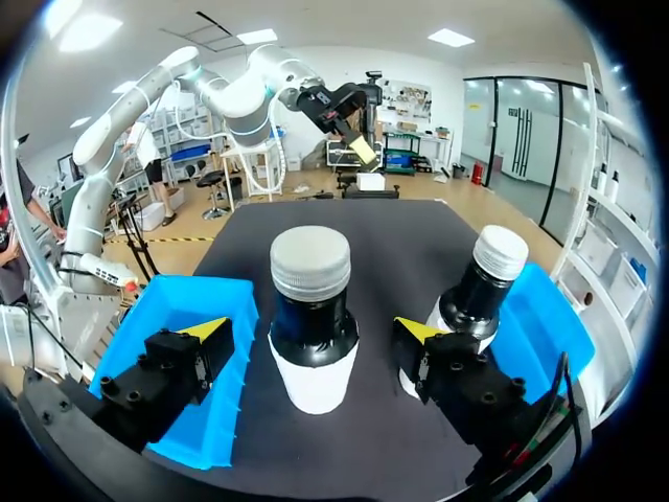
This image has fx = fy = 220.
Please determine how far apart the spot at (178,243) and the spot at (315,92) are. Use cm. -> 208.0 cm
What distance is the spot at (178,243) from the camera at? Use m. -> 1.841 m
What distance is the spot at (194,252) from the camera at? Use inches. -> 67.1 in
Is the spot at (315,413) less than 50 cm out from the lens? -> yes
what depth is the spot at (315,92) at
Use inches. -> 12.9 in
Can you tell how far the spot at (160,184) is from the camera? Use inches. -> 82.5 in
